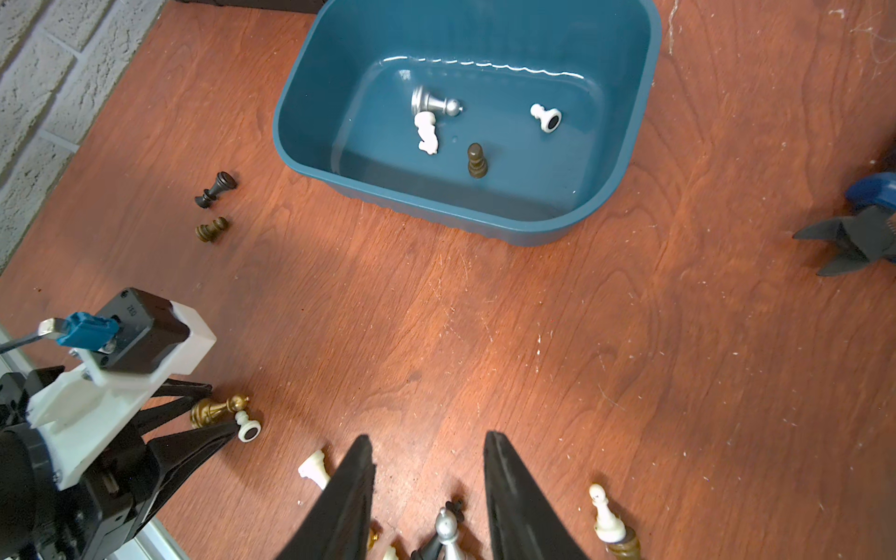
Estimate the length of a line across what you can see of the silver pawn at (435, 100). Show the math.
True size: about 3.9 cm
Edge pixels: (411, 100), (458, 101)
Size in the image = sqrt((458 - 411)^2 + (101 - 100)^2) = 47 px
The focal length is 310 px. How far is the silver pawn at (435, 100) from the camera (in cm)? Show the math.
Depth = focal length * true size / size in the image = 310 * 3.9 / 47 = 25.7 cm
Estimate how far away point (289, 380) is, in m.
0.263
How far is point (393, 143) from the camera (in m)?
0.280
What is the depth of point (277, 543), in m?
0.235
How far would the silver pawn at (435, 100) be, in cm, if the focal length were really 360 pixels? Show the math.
Depth = focal length * true size / size in the image = 360 * 3.9 / 47 = 29.9 cm
